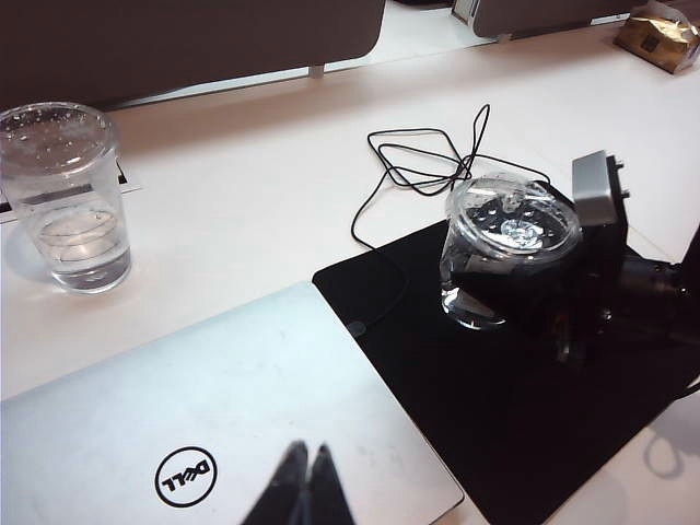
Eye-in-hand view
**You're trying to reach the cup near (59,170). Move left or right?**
Left

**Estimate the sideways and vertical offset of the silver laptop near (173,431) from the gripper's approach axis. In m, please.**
Left by 0.128 meters, then down by 0.203 meters

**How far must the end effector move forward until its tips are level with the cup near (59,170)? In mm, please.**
268 millimeters

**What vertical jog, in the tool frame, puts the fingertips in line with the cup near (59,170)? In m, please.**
Down by 0.032 meters

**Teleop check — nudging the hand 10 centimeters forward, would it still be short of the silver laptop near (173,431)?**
Yes

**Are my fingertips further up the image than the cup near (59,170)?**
No

